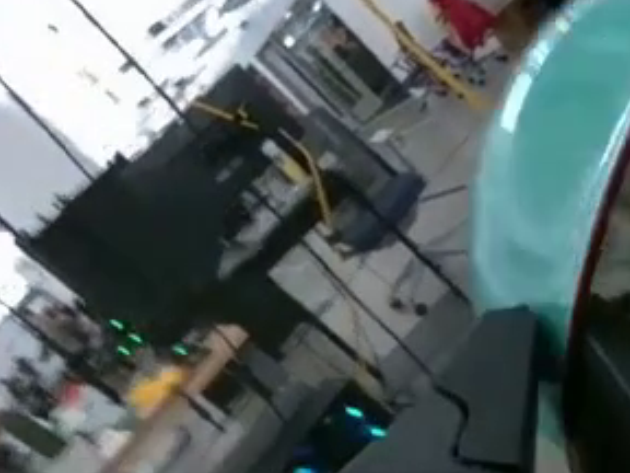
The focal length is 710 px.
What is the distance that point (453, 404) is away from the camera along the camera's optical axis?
70 millimetres

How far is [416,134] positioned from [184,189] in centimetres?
228.8

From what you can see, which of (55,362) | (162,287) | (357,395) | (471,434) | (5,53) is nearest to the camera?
(471,434)

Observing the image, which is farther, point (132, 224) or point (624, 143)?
point (132, 224)

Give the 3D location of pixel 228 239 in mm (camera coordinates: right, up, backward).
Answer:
(-325, -9, -2975)

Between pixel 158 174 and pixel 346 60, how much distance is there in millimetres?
2157

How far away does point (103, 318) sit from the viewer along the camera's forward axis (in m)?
2.985

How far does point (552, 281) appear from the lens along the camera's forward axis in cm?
9.7

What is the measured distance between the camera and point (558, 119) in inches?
4.10

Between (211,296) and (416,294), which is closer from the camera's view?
(211,296)

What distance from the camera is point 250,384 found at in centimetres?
291.0

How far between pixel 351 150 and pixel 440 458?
3.226 m

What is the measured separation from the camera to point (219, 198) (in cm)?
293.7

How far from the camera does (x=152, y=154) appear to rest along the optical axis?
9.511ft

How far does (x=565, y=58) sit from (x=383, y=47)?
188.40 inches

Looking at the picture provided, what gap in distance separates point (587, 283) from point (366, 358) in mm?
3412

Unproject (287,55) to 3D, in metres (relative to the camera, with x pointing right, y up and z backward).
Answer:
(-0.159, 1.148, -4.587)

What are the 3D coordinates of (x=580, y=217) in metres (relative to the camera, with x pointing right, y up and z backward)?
(0.037, 0.002, -0.095)

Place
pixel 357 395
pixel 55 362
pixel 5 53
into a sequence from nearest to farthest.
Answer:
pixel 357 395 < pixel 55 362 < pixel 5 53

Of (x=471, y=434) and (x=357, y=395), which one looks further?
(x=357, y=395)

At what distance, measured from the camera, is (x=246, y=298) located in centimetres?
300.5

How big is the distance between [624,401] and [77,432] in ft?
9.254

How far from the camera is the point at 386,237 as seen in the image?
3.313 meters
